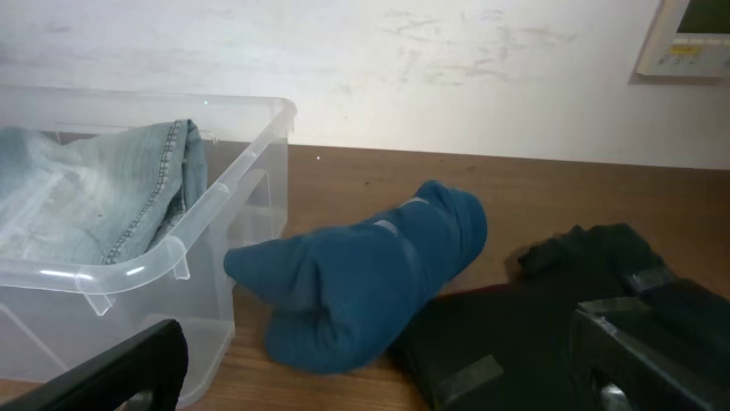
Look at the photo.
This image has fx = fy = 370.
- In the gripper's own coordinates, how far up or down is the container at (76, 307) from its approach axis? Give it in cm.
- 5.2 centimeters down
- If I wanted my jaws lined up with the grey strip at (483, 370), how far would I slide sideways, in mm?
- 70 millimeters right
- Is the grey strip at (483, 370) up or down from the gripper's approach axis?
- down
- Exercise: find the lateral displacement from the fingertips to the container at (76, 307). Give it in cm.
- 14.3 centimeters left
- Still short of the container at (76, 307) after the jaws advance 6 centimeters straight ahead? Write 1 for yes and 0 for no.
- 1
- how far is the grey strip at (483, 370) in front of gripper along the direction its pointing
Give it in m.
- 0.084 meters
